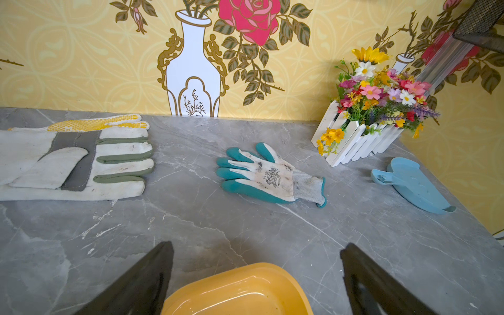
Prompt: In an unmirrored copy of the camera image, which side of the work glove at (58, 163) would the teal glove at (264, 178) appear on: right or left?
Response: Right.

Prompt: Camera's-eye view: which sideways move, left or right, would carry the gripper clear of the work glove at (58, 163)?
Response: Right.

